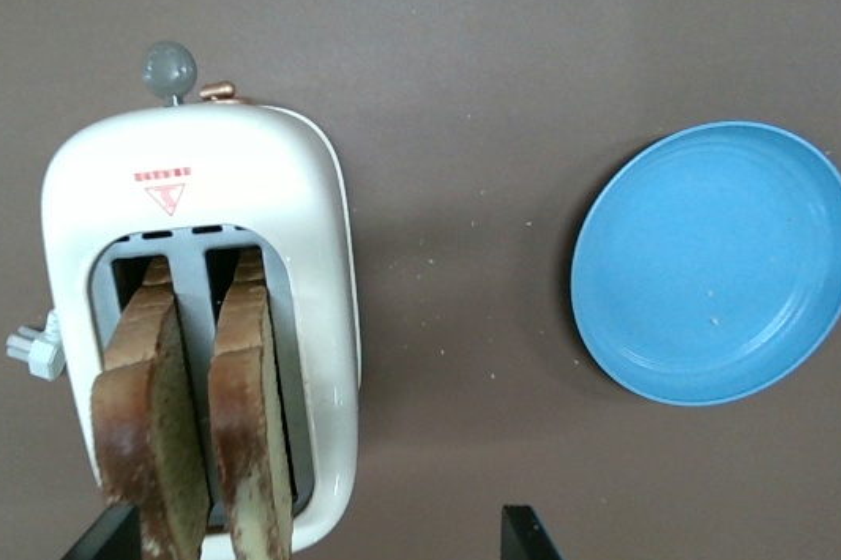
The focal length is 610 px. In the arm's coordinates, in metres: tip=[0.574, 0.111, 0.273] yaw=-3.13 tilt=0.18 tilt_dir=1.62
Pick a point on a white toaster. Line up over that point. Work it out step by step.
White toaster: pixel (310, 234)
Where the gripper would land: (336, 351)
Offset right in the picture: about -0.010 m
Offset up in the picture: about 0.055 m
Picture right, in the arm's axes = (cos(yaw), sin(yaw)) = (cos(-3.13), sin(-3.13)) = (-1.000, -0.012)
Picture up, in the arm's axes = (-sin(yaw), cos(yaw)) = (0.012, -1.000)
Move = offset right * picture right + offset up * picture up = -0.010 * (-1.000, -0.012) + 0.055 * (0.012, -1.000) = (0.011, -0.055) m
Goal = tip + move = (0.574, 0.111) + (0.011, -0.055) = (0.585, 0.056) m
Length of the move = sqrt(0.011^2 + (-0.055)^2) = 0.056 m
Lined up before moving (within 0.02 m)? 0.056 >= 0.02, so no
